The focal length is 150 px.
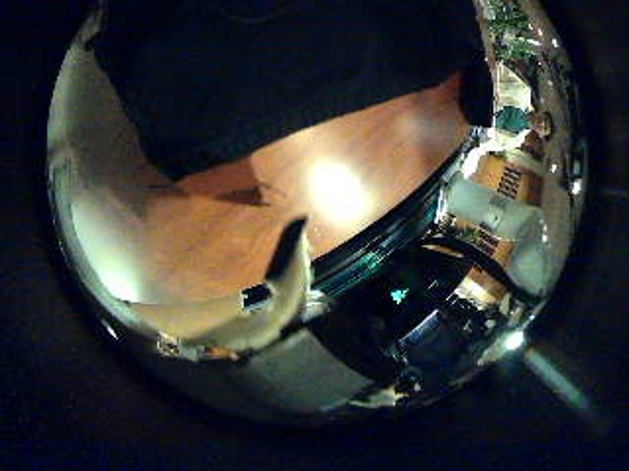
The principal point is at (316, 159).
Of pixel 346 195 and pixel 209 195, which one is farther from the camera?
pixel 346 195

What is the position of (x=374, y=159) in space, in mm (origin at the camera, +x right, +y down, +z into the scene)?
(37, 1, 93)

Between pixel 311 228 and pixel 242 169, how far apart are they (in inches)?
2.23

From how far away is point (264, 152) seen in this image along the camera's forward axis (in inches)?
2.59

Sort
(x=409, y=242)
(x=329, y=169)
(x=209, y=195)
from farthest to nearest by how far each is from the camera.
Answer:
1. (x=409, y=242)
2. (x=329, y=169)
3. (x=209, y=195)

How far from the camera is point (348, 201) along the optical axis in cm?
9.5

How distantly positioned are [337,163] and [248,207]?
0.173 ft

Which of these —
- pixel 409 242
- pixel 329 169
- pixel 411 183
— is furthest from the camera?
pixel 409 242

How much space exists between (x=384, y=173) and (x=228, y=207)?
0.327 feet

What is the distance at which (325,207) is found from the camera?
8.9cm

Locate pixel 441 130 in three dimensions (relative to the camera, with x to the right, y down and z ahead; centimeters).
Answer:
(12.6, -2.9, 12.1)

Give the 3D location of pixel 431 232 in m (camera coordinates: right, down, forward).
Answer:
(0.322, 0.207, 0.322)

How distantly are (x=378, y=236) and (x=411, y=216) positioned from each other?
0.297ft

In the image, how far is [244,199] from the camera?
68mm

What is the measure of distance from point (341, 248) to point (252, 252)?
0.184 metres

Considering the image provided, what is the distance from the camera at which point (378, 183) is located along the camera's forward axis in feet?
0.332

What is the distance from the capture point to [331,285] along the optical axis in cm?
21.8

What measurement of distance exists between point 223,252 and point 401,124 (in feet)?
0.474

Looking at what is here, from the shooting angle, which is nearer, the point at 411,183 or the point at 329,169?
the point at 329,169

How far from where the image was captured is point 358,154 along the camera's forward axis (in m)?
0.087

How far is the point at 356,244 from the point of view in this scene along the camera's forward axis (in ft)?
0.722

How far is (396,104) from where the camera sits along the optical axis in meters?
0.088

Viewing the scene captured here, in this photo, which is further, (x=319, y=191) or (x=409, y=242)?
(x=409, y=242)
